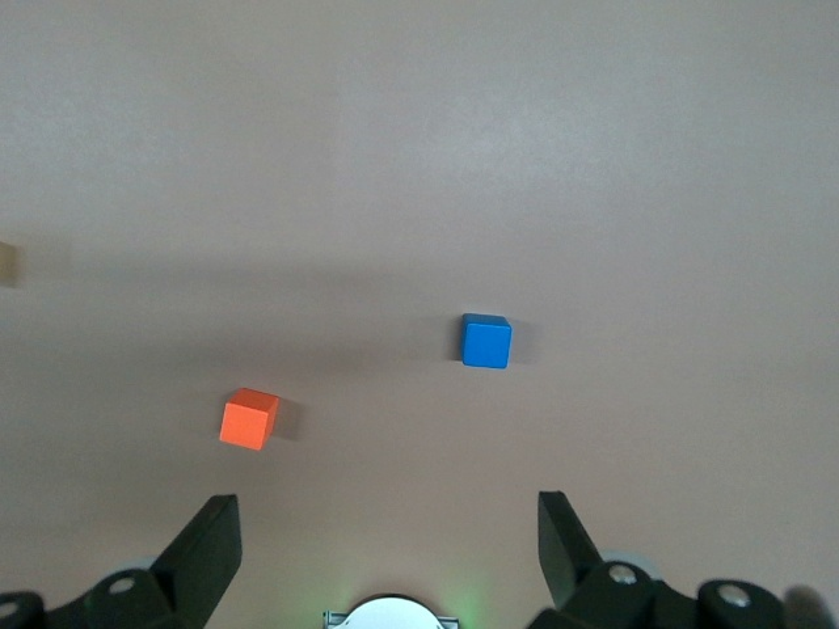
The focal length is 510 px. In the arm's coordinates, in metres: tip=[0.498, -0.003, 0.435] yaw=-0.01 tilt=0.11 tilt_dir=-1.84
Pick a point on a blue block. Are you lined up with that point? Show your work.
Blue block: pixel (488, 334)
Spot straight below the gripper: (419, 286)
Offset right in the picture: about 0.074 m
Offset up in the picture: about -0.046 m
Picture right, in the arm's axes = (cos(yaw), sin(yaw)) = (cos(-0.01), sin(-0.01)) = (1.000, -0.010)
Picture up, in the arm's axes = (-sin(yaw), cos(yaw)) = (0.010, 1.000)
Move = offset right * picture right + offset up * picture up = 0.074 * (1.000, -0.010) + (-0.046) * (0.010, 1.000) = (0.074, -0.047) m
New position = tip + move = (0.498, -0.003) + (0.074, -0.047) = (0.572, -0.050) m
Length of the move = sqrt(0.074^2 + (-0.047)^2) = 0.088 m
Lined up (within 0.02 m)? 0.088 >= 0.02, so no
